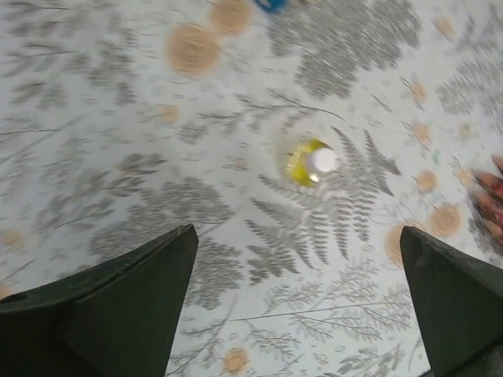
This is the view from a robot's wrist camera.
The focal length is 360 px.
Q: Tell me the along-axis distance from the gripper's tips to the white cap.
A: 104mm
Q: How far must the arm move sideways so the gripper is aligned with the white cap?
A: 16mm to the right
